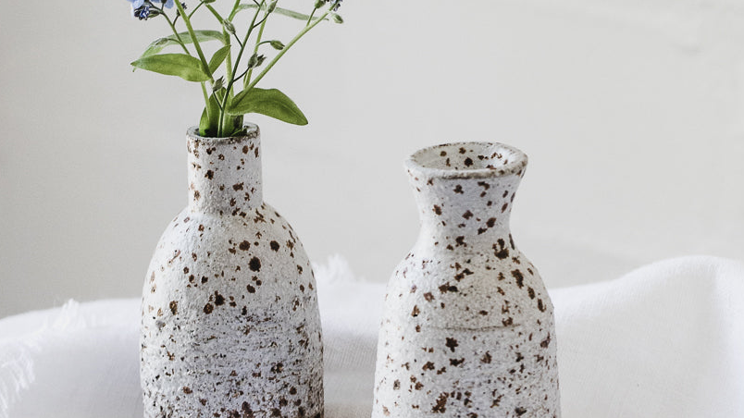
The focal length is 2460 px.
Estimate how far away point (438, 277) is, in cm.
76.8
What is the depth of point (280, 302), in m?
0.804
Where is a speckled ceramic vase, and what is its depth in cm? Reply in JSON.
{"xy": [466, 353], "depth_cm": 76.1}
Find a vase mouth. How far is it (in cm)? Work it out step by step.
Position in the image: (468, 160)
Edge pixels: (405, 162), (528, 159)
Apparent span = √((528 - 405)² + (162 - 159)²) = 123 px
Actual span ≈ 3.9 cm
Distance = focal length · actual span / apparent span = 2460 · 3.9 / 123 = 78.0 cm
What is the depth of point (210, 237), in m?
0.804
